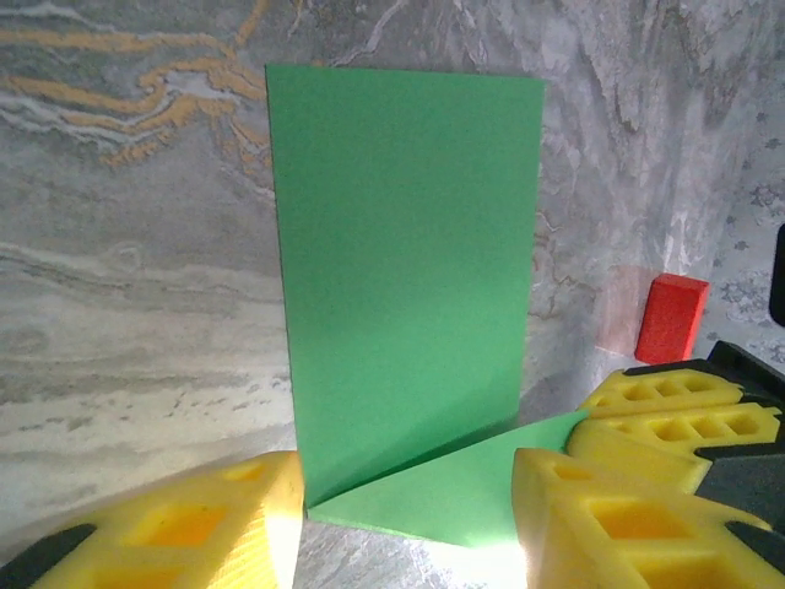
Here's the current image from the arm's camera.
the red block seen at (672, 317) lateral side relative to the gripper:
right
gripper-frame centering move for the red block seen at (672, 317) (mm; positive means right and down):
180, 79
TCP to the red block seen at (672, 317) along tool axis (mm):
216
